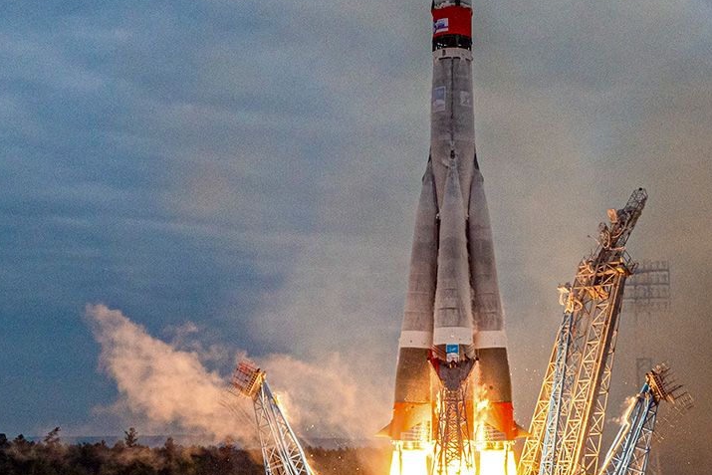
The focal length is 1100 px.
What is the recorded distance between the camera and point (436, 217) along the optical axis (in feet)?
180

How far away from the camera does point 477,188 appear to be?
5493cm

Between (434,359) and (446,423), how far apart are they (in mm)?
3998

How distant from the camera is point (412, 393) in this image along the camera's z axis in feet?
176

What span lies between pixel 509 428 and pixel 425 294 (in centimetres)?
765

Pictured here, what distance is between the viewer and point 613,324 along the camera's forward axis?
54052 millimetres

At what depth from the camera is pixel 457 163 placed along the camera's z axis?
5476 cm

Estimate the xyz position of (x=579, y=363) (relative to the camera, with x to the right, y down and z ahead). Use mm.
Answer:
(11349, 6400, 55437)

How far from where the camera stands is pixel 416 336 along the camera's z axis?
177 ft

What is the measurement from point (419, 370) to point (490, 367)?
3.45m

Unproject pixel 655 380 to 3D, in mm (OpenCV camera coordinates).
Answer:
(13760, 6561, 49911)

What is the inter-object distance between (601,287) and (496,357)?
6.31 m

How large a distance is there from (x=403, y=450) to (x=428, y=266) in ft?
29.5

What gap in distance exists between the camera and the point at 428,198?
55.0 m

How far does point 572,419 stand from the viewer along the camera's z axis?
54873 millimetres

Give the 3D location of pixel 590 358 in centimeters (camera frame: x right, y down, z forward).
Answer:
(1170, 605, 5446)

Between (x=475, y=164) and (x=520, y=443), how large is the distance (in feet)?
58.7

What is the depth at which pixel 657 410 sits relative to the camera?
51.1 m
